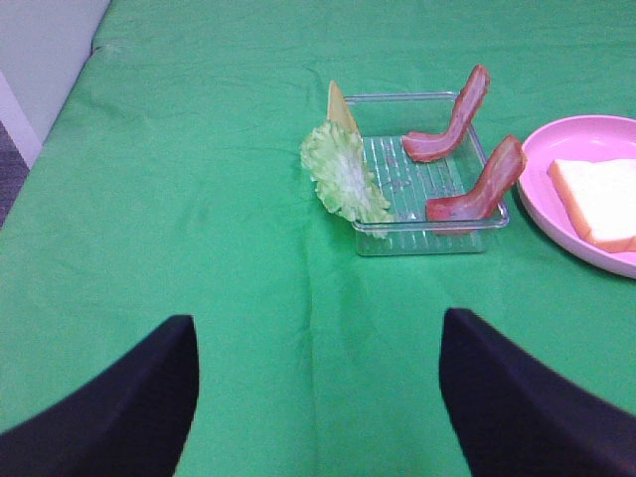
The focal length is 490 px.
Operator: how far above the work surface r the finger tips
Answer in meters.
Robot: The tips are 0.248 m up.
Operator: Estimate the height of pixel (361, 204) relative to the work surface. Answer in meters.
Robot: Its height is 0.045 m.
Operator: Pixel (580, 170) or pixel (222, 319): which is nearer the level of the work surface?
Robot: It's pixel (222, 319).
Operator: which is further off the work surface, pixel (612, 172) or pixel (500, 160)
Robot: Pixel (500, 160) is higher.
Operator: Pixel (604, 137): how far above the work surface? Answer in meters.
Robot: It's 0.016 m up.
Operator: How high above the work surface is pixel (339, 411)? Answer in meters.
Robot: It's 0.000 m up.
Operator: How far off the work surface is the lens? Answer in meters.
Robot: It's 0.358 m up.
